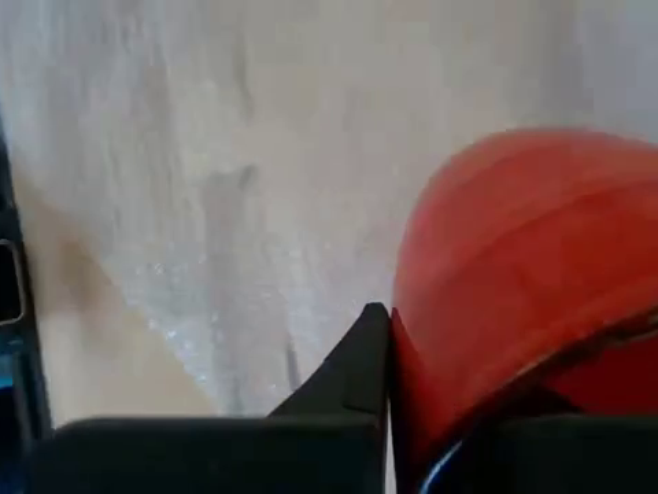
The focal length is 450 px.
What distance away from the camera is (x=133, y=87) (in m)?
0.248

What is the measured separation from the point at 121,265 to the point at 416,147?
0.555 ft

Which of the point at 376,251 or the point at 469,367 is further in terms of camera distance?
the point at 376,251

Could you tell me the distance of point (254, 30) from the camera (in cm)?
23.9

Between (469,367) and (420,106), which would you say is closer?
(469,367)

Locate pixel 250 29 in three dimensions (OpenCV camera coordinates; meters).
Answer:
(-0.041, -0.115, 0.239)

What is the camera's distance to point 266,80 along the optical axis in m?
0.238

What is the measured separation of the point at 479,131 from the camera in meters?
0.222

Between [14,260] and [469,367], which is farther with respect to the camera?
[14,260]

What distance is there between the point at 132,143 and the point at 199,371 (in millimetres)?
127

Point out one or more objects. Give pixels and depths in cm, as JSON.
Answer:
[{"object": "outer wall", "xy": [446, 330], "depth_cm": 7.5}]

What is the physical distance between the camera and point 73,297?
0.823 feet

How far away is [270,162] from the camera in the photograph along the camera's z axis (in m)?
0.237

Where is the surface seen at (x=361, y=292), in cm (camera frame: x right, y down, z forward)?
(1.7, 2.4, 22.9)

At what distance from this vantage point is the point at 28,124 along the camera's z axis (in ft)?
0.839

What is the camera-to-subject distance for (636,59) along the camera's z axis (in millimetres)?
211

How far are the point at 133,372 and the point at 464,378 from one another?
0.225 metres

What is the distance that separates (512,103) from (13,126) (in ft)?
0.885
